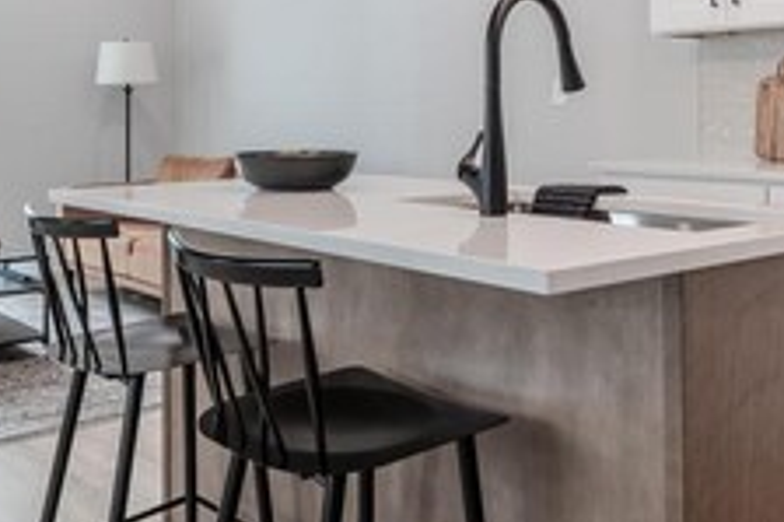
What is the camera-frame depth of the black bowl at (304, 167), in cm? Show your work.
Edge pixels: (235, 160), (358, 160)
Physical size parallel to the image plane ~ 28.1 cm
Size in pixels = 358 - 235 = 123 px
Focal length ~ 1020 px
Distance from the camera = focal length * physical size / size in pixels = 1020 * 28.1 / 123 = 233.0 cm
